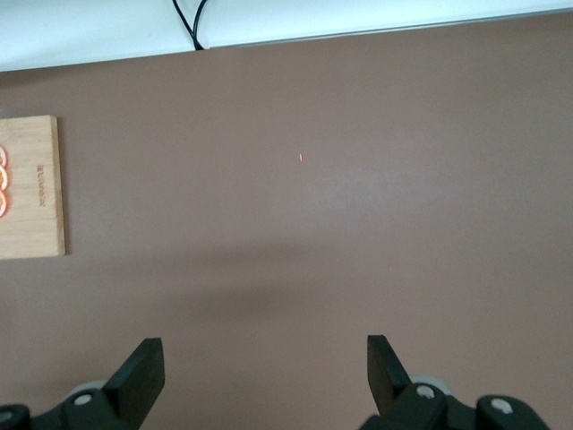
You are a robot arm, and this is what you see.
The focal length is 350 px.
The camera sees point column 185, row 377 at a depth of 582 millimetres.
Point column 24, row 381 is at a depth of 601 millimetres.
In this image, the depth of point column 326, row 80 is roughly 562 millimetres.
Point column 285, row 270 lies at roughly 569 millimetres from the camera.
